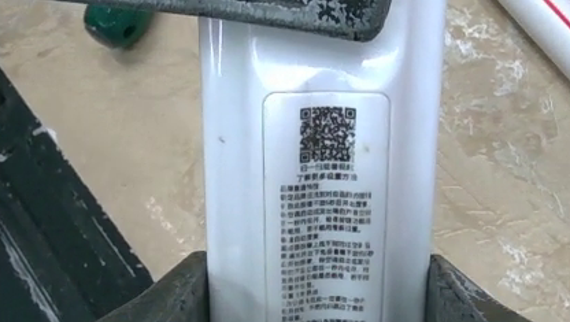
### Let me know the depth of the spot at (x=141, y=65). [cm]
37.6 cm.

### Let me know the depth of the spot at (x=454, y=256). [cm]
28.7 cm.

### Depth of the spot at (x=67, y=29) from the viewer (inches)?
15.8 in.

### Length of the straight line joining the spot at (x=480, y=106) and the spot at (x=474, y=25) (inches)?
1.8 in.

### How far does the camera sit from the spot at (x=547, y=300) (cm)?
26.8 cm.

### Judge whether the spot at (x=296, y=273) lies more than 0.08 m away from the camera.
Yep.

